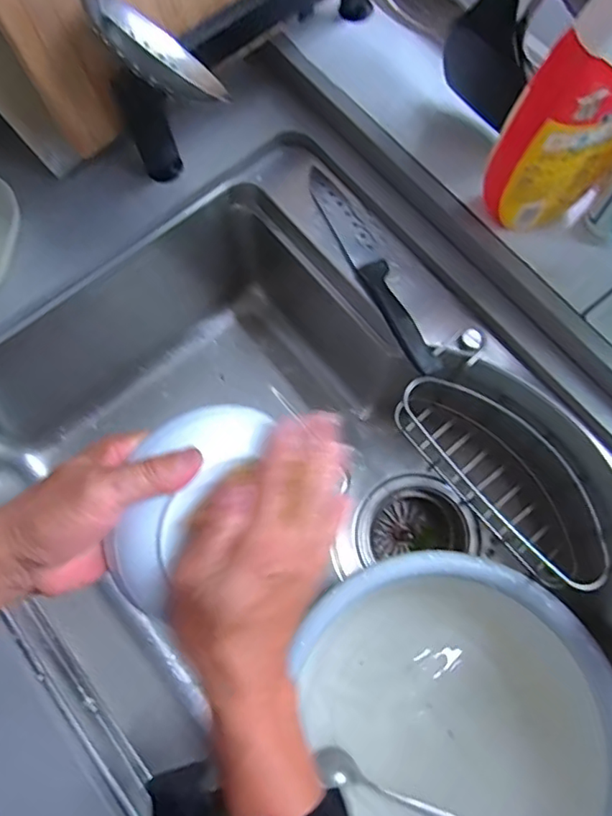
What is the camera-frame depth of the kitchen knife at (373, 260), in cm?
51.3
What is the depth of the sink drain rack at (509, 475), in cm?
54.3
